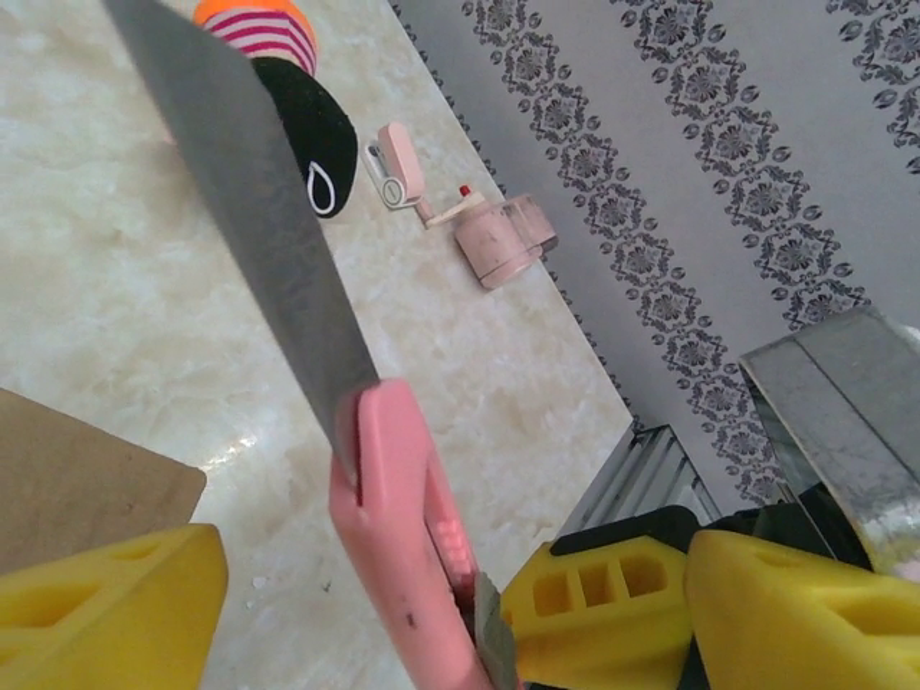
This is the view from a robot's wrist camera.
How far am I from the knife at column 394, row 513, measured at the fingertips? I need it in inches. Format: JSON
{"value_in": 1}

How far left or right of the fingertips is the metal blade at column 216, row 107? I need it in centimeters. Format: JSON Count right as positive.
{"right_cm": -2}

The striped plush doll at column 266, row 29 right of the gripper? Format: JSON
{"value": false}

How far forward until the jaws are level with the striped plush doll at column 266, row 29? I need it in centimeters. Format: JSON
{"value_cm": 36}

